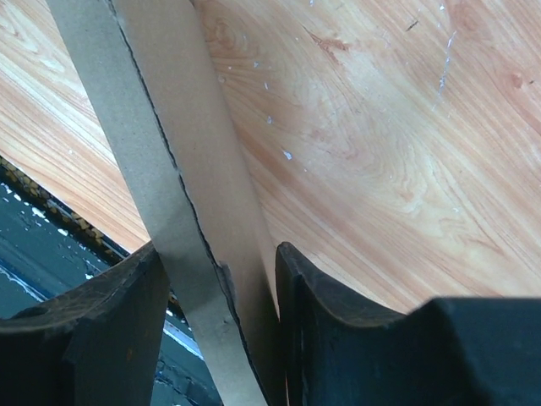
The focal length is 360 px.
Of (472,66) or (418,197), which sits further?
(418,197)

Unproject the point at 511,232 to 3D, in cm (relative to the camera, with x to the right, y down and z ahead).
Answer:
(16.6, 2.0, 26.5)

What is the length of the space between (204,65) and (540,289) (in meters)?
0.284

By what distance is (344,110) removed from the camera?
0.762 feet

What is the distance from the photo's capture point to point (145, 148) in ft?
0.319

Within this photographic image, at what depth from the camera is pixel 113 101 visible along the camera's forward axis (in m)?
0.093

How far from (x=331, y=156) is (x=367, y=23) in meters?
0.080

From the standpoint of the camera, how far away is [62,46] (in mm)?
216

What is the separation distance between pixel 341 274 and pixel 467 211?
0.314 feet

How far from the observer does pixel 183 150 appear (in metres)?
0.107

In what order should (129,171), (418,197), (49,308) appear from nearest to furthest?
(49,308) → (129,171) → (418,197)

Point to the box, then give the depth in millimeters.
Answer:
[170, 144], 98 millimeters

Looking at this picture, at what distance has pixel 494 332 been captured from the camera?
1.36 inches

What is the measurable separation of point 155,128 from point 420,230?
0.722 ft

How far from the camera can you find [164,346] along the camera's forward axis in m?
0.306

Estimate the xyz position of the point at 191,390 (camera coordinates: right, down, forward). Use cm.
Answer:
(-7.2, 17.0, 32.3)

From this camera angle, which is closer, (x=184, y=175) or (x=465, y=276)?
(x=184, y=175)

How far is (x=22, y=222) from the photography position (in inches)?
10.30
